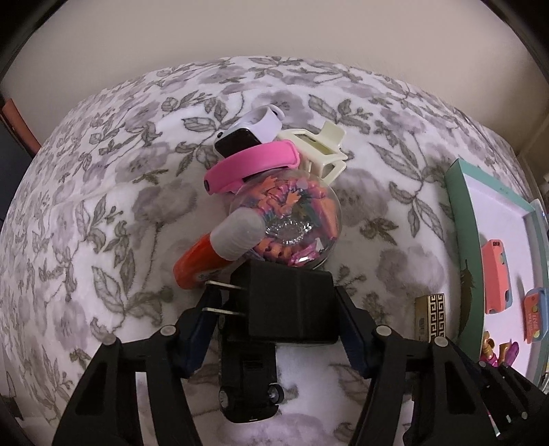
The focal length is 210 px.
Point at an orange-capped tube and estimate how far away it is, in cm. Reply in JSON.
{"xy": [241, 231], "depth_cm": 9.1}
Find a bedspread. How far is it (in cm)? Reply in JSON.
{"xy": [109, 203], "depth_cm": 16.4}
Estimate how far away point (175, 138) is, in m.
0.192
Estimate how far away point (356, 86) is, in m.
0.226
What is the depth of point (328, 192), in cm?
12.5
